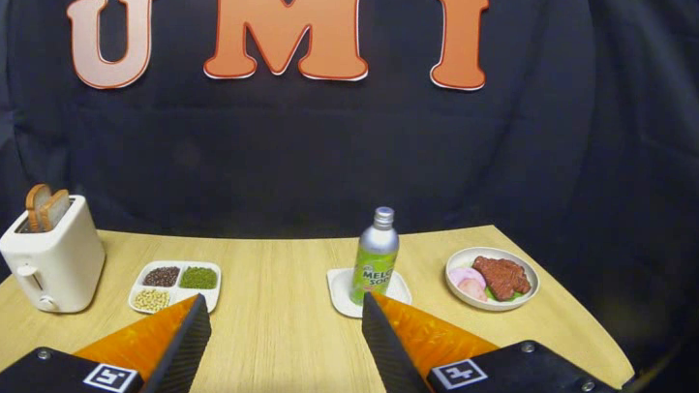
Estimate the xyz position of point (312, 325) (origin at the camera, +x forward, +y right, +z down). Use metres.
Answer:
(0.482, -0.051, 0.245)

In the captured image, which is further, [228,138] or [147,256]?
[228,138]

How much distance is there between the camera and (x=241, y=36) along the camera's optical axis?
57.2 cm

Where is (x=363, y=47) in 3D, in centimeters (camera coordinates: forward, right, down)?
(62.7, 4.4, -36.9)

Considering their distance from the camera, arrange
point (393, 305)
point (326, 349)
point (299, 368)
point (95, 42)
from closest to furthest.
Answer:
point (393, 305)
point (299, 368)
point (326, 349)
point (95, 42)

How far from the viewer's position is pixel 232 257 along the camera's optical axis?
645 mm

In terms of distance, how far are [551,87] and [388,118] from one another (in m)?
0.53

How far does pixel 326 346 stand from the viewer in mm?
439

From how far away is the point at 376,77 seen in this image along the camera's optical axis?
26.32 inches

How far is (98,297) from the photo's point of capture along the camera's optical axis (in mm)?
428

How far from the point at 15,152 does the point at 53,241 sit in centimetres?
64.8

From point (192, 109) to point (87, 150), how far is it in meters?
0.39

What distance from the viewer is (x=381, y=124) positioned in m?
0.73

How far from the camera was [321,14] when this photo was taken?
570 millimetres

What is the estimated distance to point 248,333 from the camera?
1.457 feet

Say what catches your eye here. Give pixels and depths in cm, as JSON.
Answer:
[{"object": "wooden table", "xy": [278, 361], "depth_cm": 39.8}]

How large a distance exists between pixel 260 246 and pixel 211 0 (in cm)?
65.8

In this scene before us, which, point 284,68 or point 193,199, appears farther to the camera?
point 193,199
